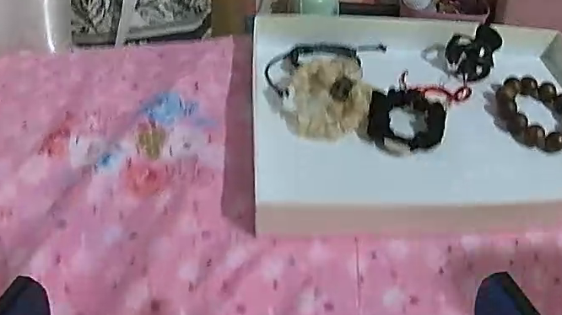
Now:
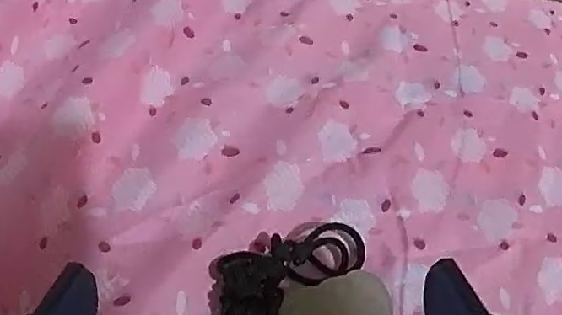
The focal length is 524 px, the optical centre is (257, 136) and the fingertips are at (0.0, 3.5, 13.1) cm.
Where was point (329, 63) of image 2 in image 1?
out of view
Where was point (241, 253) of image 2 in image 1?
out of view
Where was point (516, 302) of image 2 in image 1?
out of view
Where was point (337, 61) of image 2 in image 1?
out of view
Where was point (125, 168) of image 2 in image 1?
out of view
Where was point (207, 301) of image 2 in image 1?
out of view
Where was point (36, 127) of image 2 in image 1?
out of view
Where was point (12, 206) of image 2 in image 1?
out of view
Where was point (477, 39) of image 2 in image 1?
[377, 291]
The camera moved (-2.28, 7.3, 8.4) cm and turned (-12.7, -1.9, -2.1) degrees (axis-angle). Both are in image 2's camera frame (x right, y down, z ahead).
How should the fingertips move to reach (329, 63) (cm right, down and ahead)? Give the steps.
Match in image 1: out of view, so can't triangulate
Depth ≈ 21.1 cm
Right of the camera = (x − centre x) × depth / focal length = (329 − 257) × 21.1 / 524 = 2.9 cm
Down from the camera = (y − centre y) × depth / focal length = (63 − 136) × 21.1 / 524 = -2.9 cm
From the fingertips = (right, down, depth) − fingertips = (2.9, -2.9, 21.1) − (0.0, 3.5, 13.1) = (2.9, -6.4, 8.0) cm
Between the fingers? no
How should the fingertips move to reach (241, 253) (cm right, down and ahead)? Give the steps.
Match in image 1: out of view, so can't triangulate
Depth ≈ 15.5 cm
Right of the camera = (x − centre x) × depth / focal length = (241 − 257) × 15.5 / 524 = -0.5 cm
Down from the camera = (y − centre y) × depth / focal length = (253 − 136) × 15.5 / 524 = 3.5 cm
From the fingertips = (right, down, depth) − fingertips = (-0.5, 3.5, 15.5) − (0.0, 3.5, 13.1) = (-0.5, 0.0, 2.4) cm
Between the fingers? no
